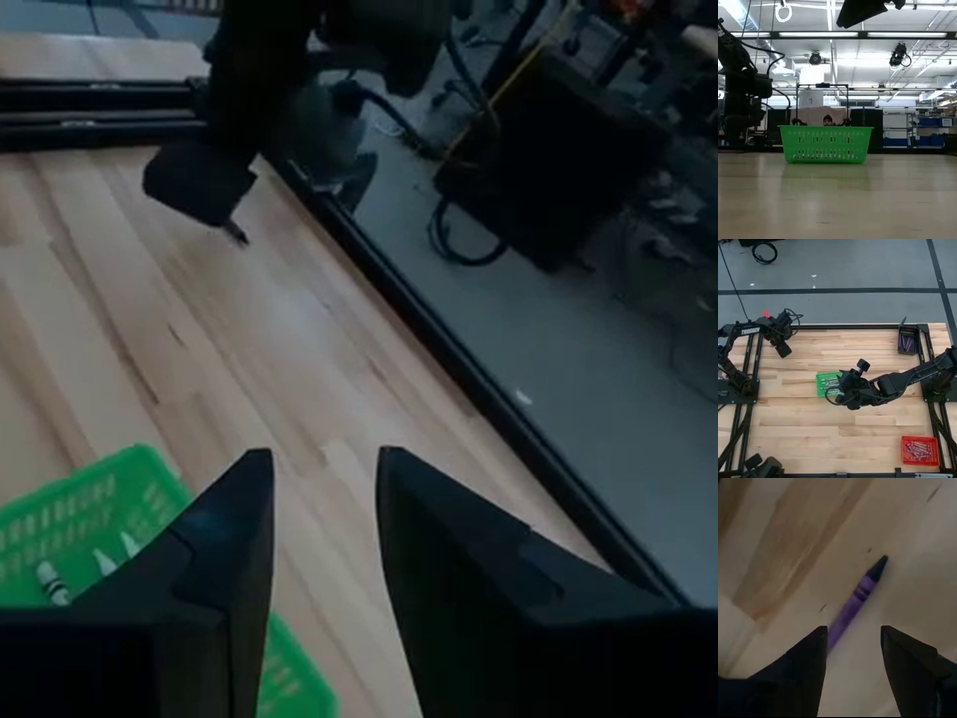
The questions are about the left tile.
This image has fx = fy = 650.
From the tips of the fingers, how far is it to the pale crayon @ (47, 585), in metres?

0.252 m

